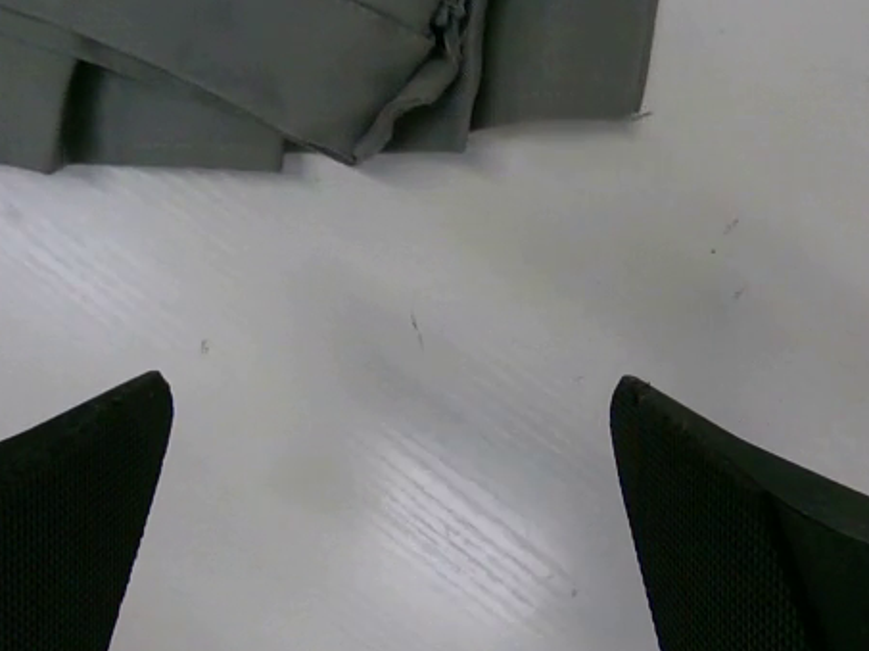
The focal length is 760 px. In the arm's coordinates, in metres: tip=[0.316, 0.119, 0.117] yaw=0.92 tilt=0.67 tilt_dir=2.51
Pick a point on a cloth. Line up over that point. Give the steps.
Cloth: pixel (31, 2)
Spot straight below the gripper: (407, 289)
Error right in the picture ≈ -0.107 m
Error up in the picture ≈ 0.087 m
Picture right, in the arm's axes = (cos(yaw), sin(yaw)) = (cos(0.92), sin(0.92)) = (0.606, 0.796)
Picture up, in the arm's axes = (-sin(yaw), cos(yaw)) = (-0.796, 0.606)
Move = error right × picture right + error up × picture up = -0.107 × (0.606, 0.796) + 0.087 × (-0.796, 0.606) = (-0.134, -0.032) m
New position = tip + move = (0.316, 0.119) + (-0.134, -0.032) = (0.182, 0.087) m
Length of the move = √((-0.134)² + (-0.032)²) = 0.138 m
Lined up before the move (within 0.02 m)? 0.138 ≥ 0.02, so no
